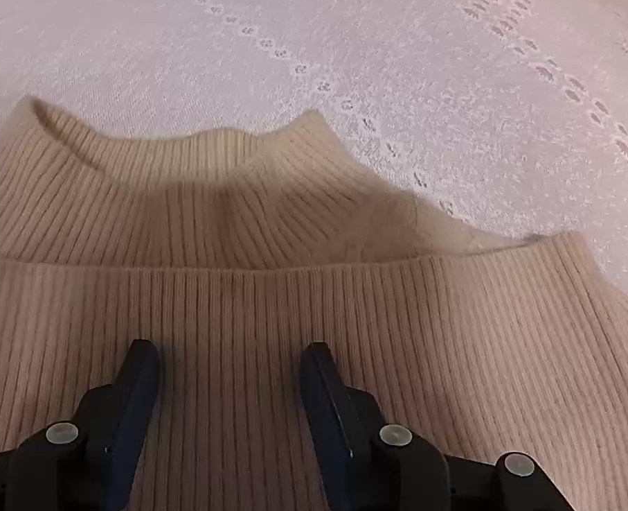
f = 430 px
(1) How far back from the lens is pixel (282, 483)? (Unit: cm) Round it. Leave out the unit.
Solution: 10
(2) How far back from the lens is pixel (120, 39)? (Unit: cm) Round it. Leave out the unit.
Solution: 18
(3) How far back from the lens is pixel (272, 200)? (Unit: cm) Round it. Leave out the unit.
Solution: 14
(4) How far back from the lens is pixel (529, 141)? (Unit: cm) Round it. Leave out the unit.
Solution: 20
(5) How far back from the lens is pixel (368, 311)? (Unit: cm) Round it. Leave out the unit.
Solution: 13
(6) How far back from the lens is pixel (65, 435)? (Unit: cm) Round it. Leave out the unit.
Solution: 7
